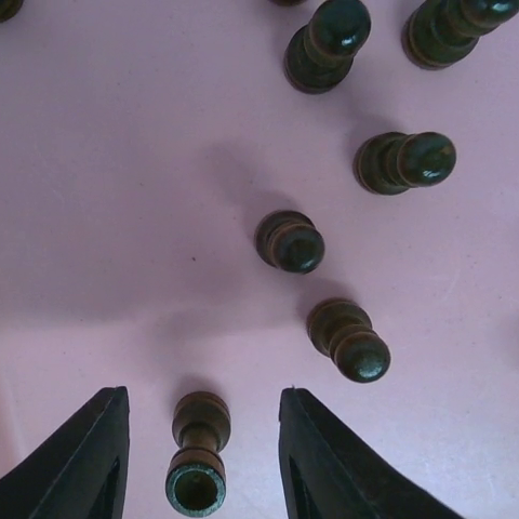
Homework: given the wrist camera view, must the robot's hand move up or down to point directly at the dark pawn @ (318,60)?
up
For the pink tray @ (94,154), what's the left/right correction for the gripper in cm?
left by 3
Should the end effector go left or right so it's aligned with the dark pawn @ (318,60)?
right
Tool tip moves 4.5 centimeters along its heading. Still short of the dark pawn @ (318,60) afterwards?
No
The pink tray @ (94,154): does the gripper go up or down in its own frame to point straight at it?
up
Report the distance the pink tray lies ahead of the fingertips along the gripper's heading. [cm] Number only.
4
